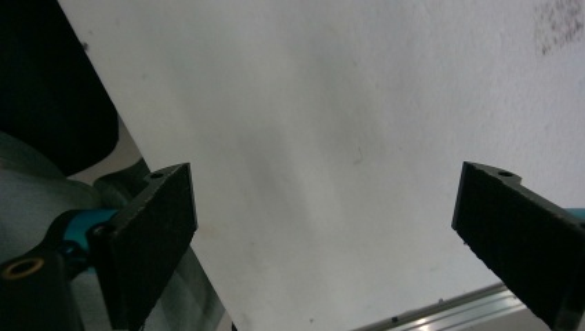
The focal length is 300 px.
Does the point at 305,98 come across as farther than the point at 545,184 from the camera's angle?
No

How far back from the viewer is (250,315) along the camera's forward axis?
6.93 inches

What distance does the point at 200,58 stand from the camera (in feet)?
0.451

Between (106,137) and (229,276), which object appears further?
(106,137)

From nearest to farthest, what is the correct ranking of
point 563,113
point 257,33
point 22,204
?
point 257,33 < point 563,113 < point 22,204

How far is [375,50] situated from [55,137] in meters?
0.276

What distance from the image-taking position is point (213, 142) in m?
0.147

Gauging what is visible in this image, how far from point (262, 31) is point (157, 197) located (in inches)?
3.65

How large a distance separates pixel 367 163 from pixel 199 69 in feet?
0.310

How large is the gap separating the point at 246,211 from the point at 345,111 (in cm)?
7.3

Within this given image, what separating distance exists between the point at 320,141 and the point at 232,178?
4.9cm

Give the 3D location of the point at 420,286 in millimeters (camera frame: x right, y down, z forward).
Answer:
(77, 73, 180)

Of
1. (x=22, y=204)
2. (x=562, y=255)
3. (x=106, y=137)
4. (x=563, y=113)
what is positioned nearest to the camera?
(x=562, y=255)

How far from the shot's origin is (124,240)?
64 millimetres

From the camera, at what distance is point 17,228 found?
191mm

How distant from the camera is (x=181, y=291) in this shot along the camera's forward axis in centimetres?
22.4

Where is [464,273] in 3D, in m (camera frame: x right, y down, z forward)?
(0.104, 0.065, 0.179)

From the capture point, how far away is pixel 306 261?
6.65 inches

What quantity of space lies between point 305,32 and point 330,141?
5.3 cm

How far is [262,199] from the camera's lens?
15.7cm

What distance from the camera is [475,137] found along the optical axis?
15.7 centimetres

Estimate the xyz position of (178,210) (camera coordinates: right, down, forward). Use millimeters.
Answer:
(-35, 14, 92)

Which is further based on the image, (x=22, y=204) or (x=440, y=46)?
(x=22, y=204)
